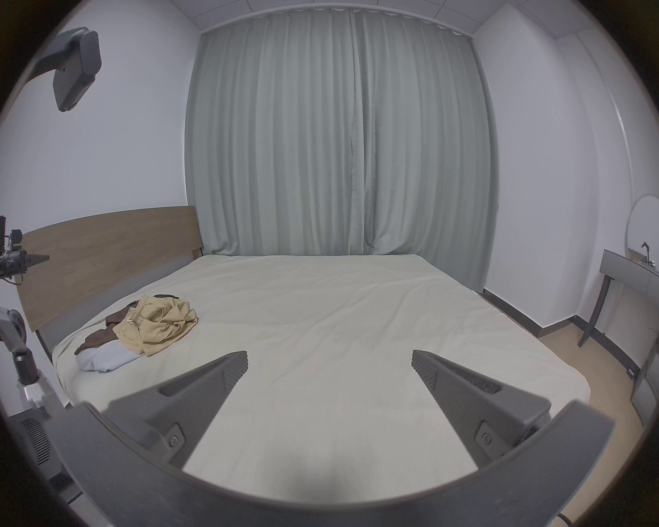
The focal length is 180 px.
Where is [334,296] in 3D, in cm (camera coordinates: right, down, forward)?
(2.6, 14.2, 78.0)

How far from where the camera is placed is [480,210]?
124.8cm

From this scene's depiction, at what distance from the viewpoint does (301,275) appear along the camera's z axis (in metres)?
1.02

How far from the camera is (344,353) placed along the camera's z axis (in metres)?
0.45

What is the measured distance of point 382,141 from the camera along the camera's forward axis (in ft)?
3.85

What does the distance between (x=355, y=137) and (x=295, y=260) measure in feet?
3.43

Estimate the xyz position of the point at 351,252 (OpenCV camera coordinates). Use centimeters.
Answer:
(19.2, -9.5, 148.3)

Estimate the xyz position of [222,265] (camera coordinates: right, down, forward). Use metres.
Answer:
(-0.792, 0.008, 1.206)

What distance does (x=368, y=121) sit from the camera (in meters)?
1.11

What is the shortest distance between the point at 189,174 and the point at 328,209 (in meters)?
1.29

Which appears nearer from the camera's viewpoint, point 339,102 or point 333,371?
point 333,371

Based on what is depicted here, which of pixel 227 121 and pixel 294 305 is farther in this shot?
pixel 227 121

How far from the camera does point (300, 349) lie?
1.535 feet

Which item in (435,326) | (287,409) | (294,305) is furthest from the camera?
(294,305)

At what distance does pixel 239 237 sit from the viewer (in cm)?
145.1

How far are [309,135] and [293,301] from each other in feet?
4.03

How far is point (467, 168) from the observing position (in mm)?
1156

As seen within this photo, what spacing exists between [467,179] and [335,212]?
1.19 metres

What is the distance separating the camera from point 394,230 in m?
1.37

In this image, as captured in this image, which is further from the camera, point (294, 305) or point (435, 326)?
point (294, 305)

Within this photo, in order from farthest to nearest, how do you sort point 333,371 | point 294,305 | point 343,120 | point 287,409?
point 343,120, point 294,305, point 333,371, point 287,409

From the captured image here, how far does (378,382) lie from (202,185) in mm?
1780

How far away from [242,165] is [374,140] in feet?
3.52
